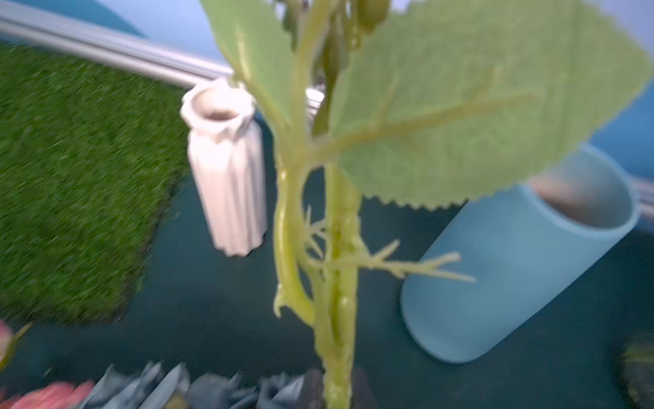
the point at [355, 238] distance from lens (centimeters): 8
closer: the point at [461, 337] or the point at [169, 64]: point at [461, 337]
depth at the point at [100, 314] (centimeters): 33
